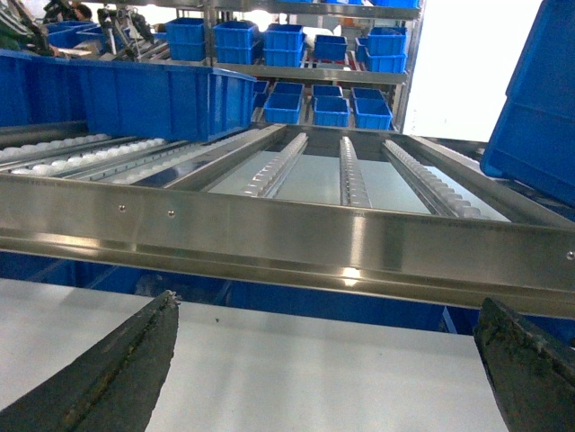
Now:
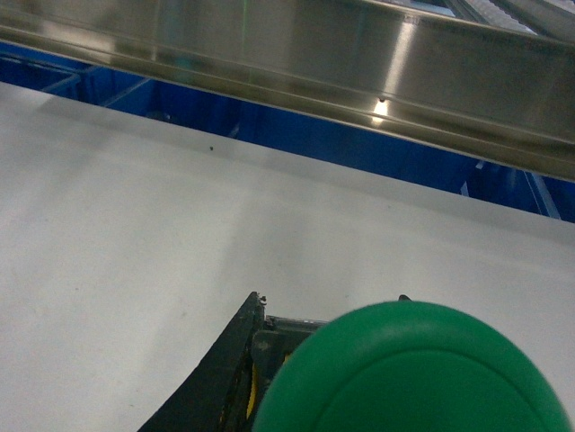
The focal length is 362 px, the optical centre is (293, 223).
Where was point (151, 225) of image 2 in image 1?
[168, 405]
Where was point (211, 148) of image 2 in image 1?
[217, 320]
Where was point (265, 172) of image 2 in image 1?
[265, 336]
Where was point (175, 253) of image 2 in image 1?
out of view
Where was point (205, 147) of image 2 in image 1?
[211, 319]
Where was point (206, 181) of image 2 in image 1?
[214, 353]
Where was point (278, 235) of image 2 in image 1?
[285, 398]
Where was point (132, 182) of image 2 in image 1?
hidden
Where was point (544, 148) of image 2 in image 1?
[492, 290]
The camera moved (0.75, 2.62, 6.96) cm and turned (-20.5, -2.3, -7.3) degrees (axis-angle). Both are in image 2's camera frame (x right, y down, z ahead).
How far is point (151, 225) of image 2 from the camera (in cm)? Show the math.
Same point in image 1: (168, 405)
Lens distortion: small
Without the rotation = (168, 405) rotated by (20.5, 2.3, 7.3) degrees = (183, 247)
Parallax in x = 183 - 151 = 32 px
Pixels from centre = 183 - 293 = -110 px
Depth = (focal length * move right - pixels from centre * move ahead) / parallax = (362 * 0.75 - (-110) * 6.96) / 32 = (271.5 - (-765.6)) / 32 = 1037.1 / 32 = 32.4 cm
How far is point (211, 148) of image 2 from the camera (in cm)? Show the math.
Same point in image 1: (217, 320)
Lens distortion: small
Without the rotation = (217, 320) rotated by (20.5, 2.3, 7.3) degrees = (231, 179)
Parallax in y = 179 - 148 = 31 px
Pixels from centre = 179 - 223 = -44 px
Depth = (focal length * move down - pixels from centre * move ahead) / parallax = (362 * 2.62 - (-44) * 6.96) / 31 = (948.44 - (-306.24)) / 31 = 1254.68 / 31 = 40.5 cm
